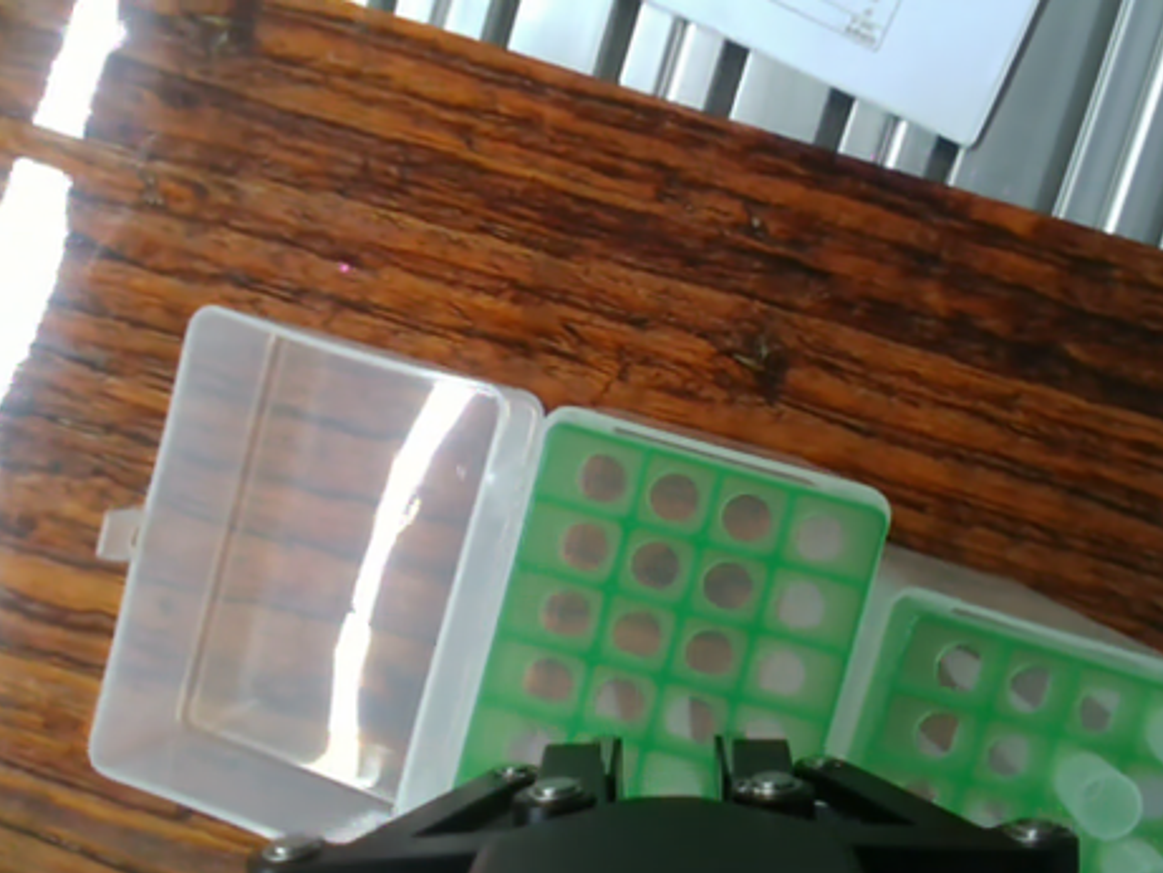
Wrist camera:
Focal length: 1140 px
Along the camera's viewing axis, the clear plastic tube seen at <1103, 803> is 26 cm out.
